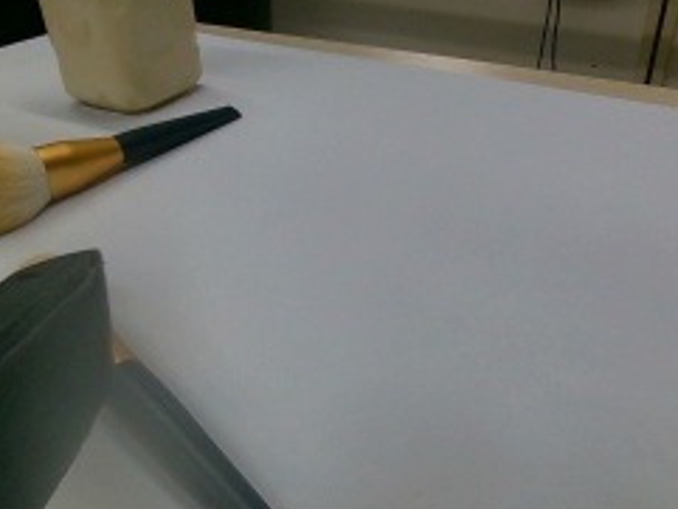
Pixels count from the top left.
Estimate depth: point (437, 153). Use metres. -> 0.354 metres
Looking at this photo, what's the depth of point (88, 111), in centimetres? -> 43.7 centimetres
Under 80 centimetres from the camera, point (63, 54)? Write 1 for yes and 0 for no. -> 1
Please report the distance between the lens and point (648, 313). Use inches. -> 9.1 inches
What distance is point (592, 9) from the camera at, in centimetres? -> 136.4 centimetres
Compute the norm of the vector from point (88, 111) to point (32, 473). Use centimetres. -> 41.2 centimetres
